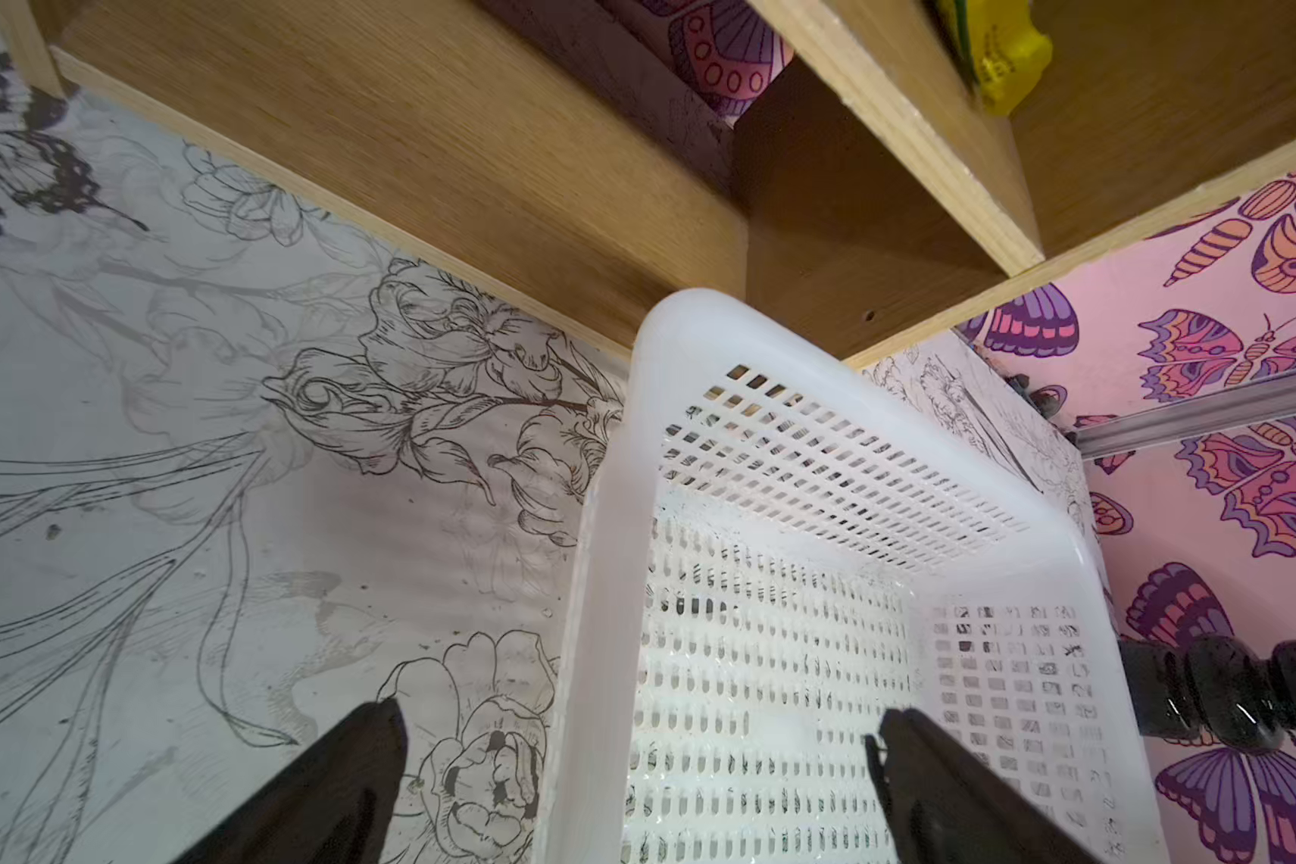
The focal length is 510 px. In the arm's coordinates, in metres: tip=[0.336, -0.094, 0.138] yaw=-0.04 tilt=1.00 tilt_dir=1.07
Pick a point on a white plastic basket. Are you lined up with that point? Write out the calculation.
White plastic basket: pixel (850, 572)
Going straight down, the gripper lands at: (448, 700)
Gap right in the picture ≈ 0.249 m
Gap up in the picture ≈ 0.065 m
Picture right, in the arm's axes = (cos(yaw), sin(yaw)) = (cos(-0.04), sin(-0.04)) = (0.999, -0.040)
Picture up, in the arm's axes = (-sin(yaw), cos(yaw)) = (0.040, 0.999)
Move = gap right · picture right + gap up · picture up = 0.249 · (0.999, -0.040) + 0.065 · (0.040, 0.999) = (0.251, 0.055) m
Target = tip + move = (0.336, -0.094) + (0.251, 0.055) = (0.587, -0.039) m
Length of the move = √(0.251² + 0.055²) = 0.257 m
Lined up (within 0.02 m)? 0.257 ≥ 0.02, so no
